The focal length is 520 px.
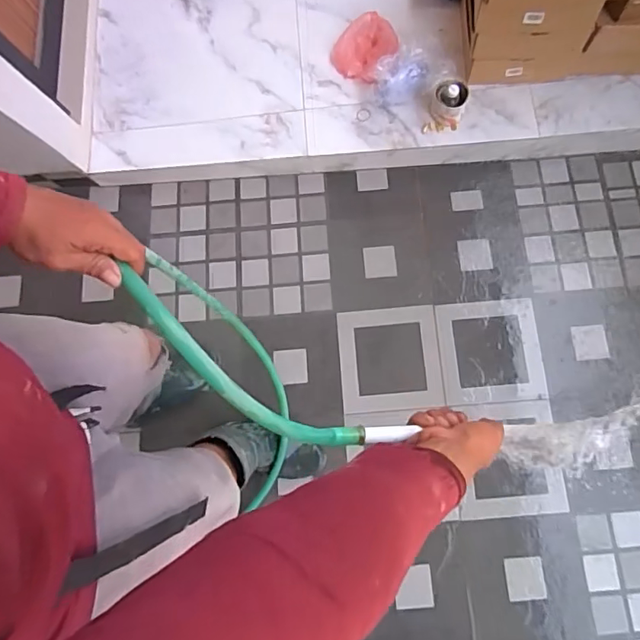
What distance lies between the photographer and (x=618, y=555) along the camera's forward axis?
121.1 cm

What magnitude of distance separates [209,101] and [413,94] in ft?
1.818

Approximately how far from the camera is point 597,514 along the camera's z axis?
1.227 metres

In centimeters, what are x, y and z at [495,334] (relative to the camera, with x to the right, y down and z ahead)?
(45.0, 2.6, 131.4)

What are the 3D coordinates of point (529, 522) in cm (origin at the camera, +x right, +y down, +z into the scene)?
(48.3, 45.1, 124.2)

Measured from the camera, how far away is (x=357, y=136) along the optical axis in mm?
1303

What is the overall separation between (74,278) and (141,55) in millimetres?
652

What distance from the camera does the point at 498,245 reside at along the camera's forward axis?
134.2cm

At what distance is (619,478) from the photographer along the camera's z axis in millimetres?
1236

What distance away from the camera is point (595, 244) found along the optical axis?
1320 millimetres

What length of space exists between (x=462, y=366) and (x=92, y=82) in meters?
1.271

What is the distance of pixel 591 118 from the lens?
4.099ft

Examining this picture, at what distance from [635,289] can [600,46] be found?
61.1 centimetres

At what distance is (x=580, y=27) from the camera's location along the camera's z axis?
3.377 feet

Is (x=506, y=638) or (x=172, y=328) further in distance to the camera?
(x=506, y=638)

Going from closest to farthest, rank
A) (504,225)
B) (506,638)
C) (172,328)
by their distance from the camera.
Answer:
(172,328), (506,638), (504,225)

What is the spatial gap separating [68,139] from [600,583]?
64.01 inches

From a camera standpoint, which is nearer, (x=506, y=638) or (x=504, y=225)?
(x=506, y=638)

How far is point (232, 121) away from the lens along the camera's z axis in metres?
1.349

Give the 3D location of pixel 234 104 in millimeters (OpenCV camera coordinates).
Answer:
(-233, -593, 1346)

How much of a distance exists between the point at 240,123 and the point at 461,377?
88.2 centimetres

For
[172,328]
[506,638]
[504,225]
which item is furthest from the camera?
[504,225]

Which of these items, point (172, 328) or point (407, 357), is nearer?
point (172, 328)
